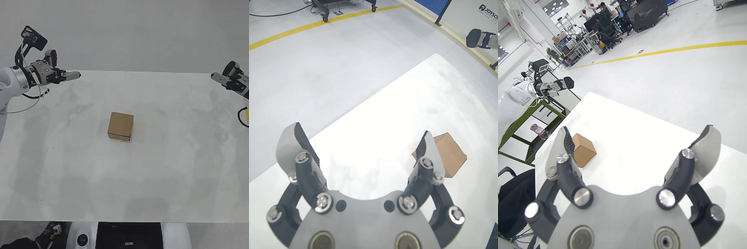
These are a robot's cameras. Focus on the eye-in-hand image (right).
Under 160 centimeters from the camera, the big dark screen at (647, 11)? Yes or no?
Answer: No.
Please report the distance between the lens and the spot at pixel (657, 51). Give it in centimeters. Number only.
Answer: 195.3
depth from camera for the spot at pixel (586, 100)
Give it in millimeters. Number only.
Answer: 800
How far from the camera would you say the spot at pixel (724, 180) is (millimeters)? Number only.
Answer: 192
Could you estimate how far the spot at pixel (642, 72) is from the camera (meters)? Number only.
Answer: 1.825
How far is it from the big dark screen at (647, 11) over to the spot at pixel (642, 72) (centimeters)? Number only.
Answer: 217.7
